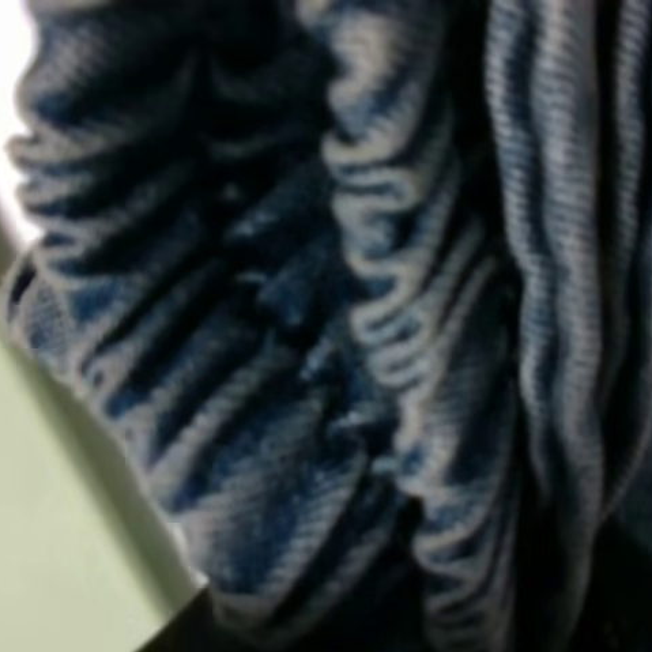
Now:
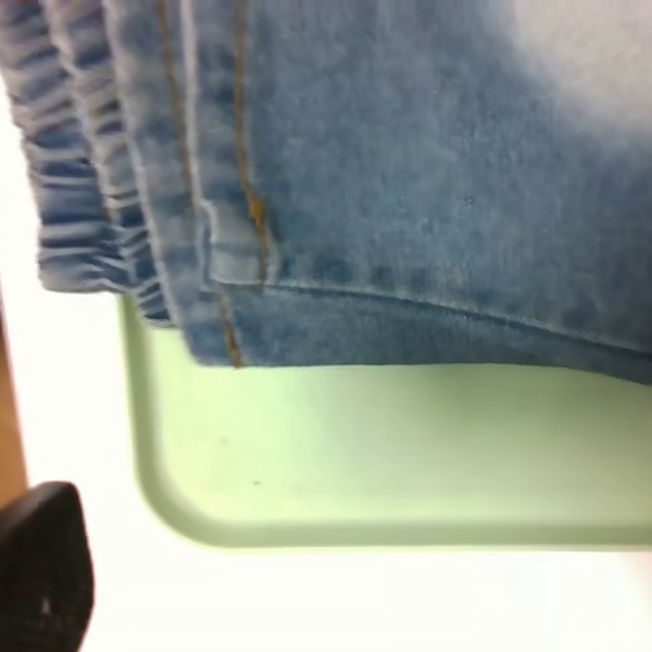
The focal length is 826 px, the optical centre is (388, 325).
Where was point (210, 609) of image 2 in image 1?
out of view
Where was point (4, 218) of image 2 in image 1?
out of view
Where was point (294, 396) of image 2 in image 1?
out of view
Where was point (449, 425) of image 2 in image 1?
out of view
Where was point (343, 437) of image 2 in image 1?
out of view
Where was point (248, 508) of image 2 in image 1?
out of view
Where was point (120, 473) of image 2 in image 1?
out of view
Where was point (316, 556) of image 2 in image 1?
out of view
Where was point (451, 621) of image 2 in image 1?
out of view
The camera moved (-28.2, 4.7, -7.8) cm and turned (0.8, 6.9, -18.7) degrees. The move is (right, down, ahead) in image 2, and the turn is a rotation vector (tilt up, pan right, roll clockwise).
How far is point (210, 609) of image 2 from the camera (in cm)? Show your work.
Match in image 1: out of view, so can't triangulate
Depth ≈ 32.4 cm
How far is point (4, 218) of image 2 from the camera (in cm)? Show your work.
Match in image 1: out of view, so can't triangulate
Depth ≈ 27.4 cm
